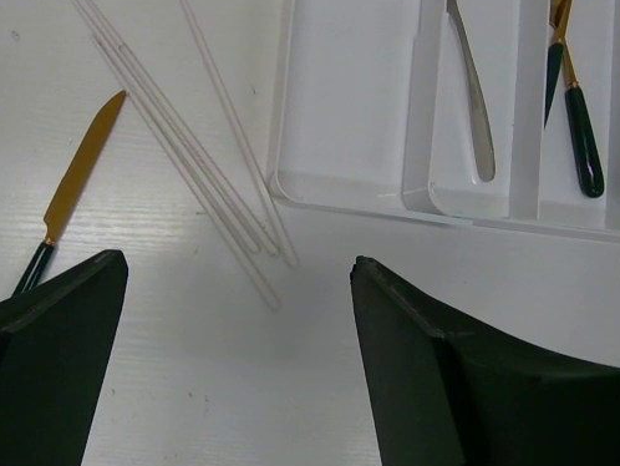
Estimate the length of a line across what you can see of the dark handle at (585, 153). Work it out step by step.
Actual size ≈ 8.4 cm
Opposite edges: (571, 87), (595, 197)
Size in pixels = √((595 - 571)² + (197 - 87)²) = 113 px
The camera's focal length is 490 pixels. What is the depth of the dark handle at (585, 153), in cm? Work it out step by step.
Depth = focal length · actual size / size in pixels = 490 · 8.4 / 113 = 36.4 cm
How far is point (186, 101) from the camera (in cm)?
34.7
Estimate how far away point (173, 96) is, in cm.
34.6
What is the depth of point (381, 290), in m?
0.114
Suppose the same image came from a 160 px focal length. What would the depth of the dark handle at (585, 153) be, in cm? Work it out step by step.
Depth = focal length · actual size / size in pixels = 160 · 8.4 / 113 = 11.9 cm
